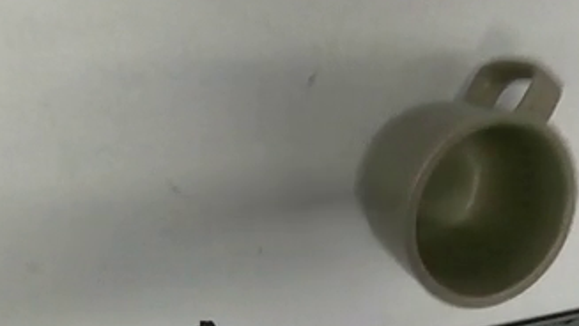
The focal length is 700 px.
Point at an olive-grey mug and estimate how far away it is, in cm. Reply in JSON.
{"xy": [464, 181], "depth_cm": 27.0}
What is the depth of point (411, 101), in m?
0.258
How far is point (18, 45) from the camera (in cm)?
19.8
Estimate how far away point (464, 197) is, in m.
0.272
